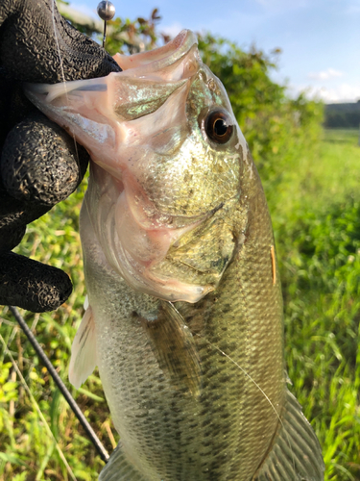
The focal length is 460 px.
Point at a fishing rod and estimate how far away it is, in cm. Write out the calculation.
Location: (60, 385)
Edge pixels: (11, 306), (107, 462)
Size in the image = √((107 − 11)² + (462 − 306)²) = 183 px
Actual size ≈ 15.0 cm
Depth = focal length × actual size ÷ size in the image = 460 × 15.0 ÷ 183 = 37.7 cm
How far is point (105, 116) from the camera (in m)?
0.26
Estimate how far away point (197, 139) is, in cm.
27.9
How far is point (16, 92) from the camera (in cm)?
25.4
